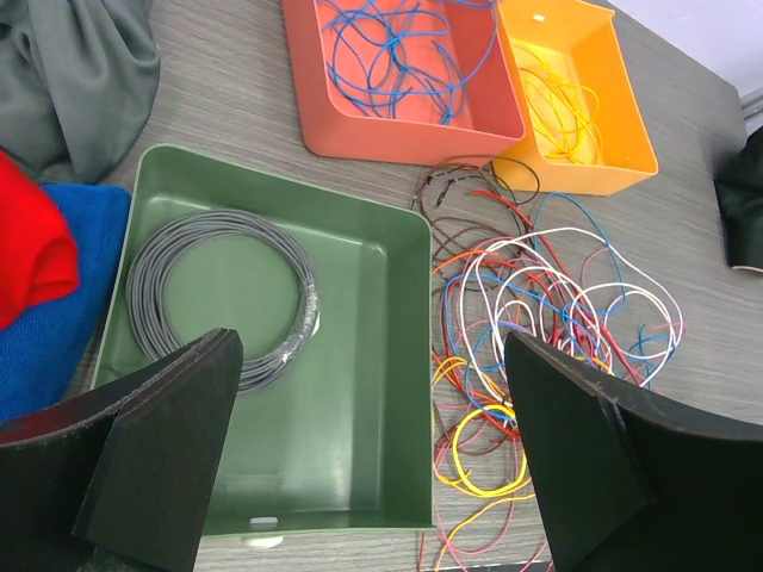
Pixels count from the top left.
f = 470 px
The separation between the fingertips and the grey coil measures 0.188 m.
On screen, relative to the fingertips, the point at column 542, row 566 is lower.
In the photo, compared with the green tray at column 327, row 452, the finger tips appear higher.
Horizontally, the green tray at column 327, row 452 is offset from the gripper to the left.
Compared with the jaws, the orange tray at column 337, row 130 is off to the left.
